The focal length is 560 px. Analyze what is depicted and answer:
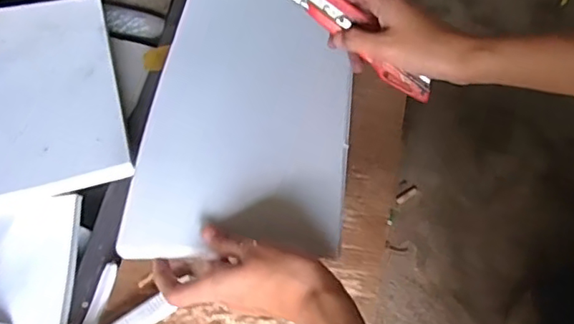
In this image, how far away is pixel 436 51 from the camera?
1.284ft

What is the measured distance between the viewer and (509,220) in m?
0.578

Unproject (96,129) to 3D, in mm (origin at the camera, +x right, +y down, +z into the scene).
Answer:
(-177, -32, 552)

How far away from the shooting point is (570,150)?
607mm

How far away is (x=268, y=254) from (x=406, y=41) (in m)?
0.179

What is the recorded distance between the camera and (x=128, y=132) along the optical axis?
0.560 metres

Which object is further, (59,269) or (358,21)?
(59,269)

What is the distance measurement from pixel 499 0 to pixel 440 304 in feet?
1.218

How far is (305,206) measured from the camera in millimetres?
440

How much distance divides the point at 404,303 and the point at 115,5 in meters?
0.484

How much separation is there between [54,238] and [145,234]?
0.148m

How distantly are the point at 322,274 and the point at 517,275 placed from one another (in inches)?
11.12

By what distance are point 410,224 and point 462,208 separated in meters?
0.059

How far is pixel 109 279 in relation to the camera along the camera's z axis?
51.4cm

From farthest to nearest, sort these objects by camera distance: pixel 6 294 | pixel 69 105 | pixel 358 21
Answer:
pixel 69 105
pixel 6 294
pixel 358 21

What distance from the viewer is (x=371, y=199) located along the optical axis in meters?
0.520

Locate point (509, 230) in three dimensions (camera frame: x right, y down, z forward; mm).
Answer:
(234, 71, 576)

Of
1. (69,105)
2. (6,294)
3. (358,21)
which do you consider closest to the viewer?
(358,21)

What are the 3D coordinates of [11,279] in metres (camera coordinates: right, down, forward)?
(-0.232, 0.099, 0.514)

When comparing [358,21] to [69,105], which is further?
[69,105]

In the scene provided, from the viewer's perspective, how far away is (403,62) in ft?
1.333

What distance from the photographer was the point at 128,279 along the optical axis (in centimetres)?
50.8
